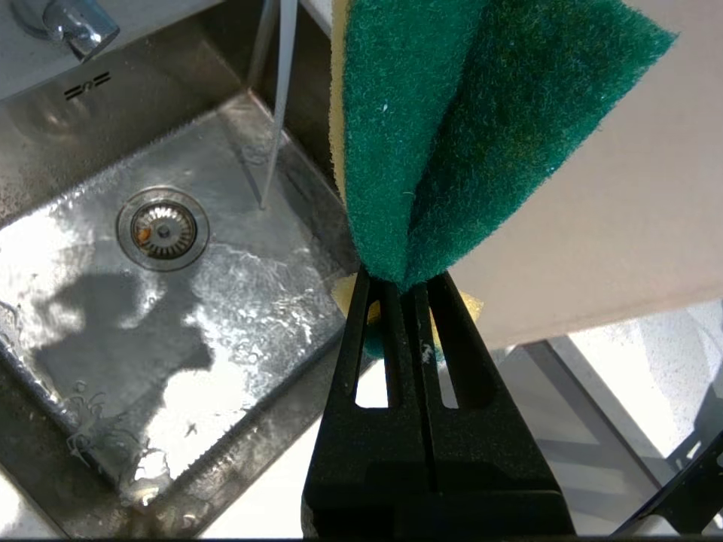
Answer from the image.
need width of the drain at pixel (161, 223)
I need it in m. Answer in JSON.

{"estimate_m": 0.114}

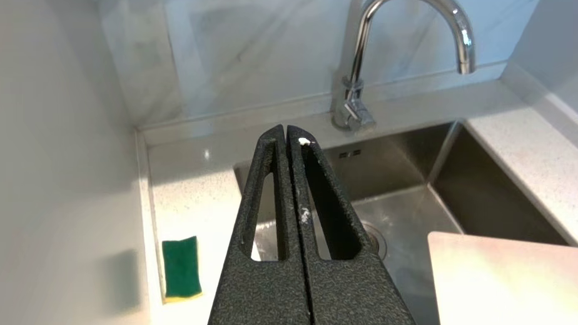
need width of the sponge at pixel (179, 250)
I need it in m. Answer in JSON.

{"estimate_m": 0.049}

